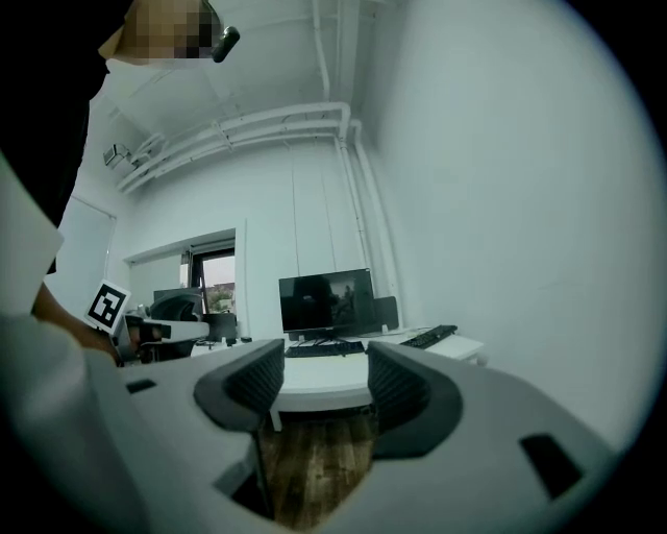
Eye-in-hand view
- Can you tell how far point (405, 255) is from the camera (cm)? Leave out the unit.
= 126.5
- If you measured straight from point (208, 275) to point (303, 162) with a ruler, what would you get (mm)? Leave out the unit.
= 1608
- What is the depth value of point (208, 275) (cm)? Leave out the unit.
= 150.4
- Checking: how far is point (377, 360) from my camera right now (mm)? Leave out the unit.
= 81
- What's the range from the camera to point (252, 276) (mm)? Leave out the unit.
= 1246
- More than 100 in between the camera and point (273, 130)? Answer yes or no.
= no
